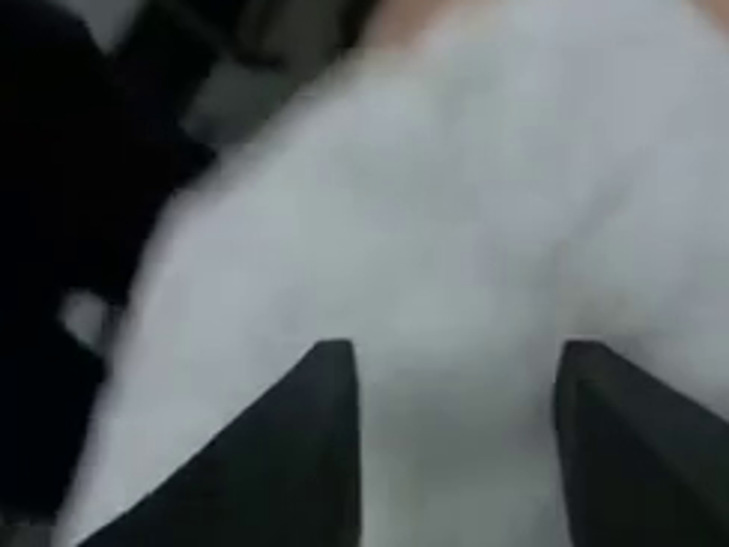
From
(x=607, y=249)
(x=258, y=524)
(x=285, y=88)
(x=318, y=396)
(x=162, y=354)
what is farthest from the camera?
(x=285, y=88)

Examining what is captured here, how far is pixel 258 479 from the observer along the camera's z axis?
0.237 ft

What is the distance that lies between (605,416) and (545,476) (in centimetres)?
3.0

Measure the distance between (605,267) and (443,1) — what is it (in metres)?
0.216

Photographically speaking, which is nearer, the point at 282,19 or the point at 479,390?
the point at 479,390

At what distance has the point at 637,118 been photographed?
11.7 centimetres

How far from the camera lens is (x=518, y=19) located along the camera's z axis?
129 millimetres

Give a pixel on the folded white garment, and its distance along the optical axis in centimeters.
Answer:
(605, 234), 11.4 centimeters

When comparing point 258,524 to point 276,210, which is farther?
point 276,210

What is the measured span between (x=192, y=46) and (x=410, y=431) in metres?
2.585

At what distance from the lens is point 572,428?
0.328ft

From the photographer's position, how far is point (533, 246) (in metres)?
0.118

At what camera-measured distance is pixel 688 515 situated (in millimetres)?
73

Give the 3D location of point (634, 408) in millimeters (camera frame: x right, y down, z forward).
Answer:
(24, 12, 87)

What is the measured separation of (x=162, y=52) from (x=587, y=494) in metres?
2.571

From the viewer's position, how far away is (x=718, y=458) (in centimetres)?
7.7

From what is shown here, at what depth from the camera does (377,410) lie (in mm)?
122

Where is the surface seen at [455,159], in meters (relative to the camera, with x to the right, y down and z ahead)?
(0.012, -0.015, 0.127)
